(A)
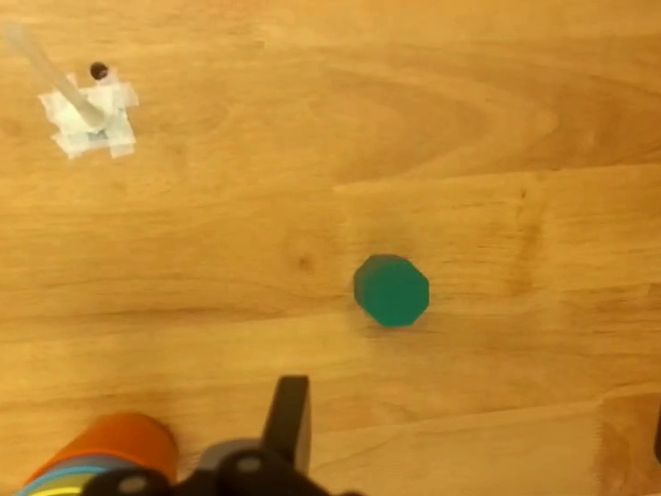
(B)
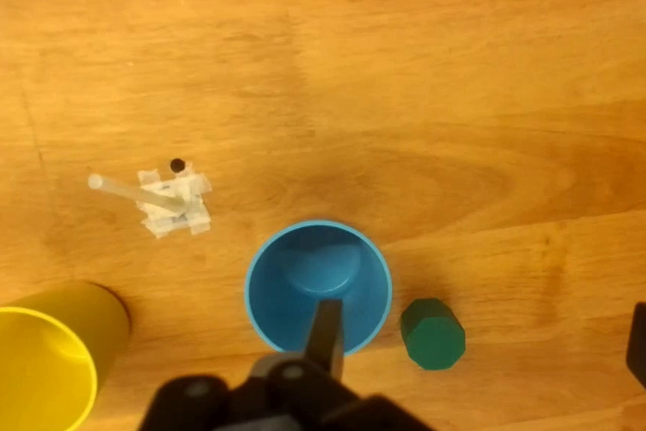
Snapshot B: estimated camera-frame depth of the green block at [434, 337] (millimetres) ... 342
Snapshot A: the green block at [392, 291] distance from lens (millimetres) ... 361
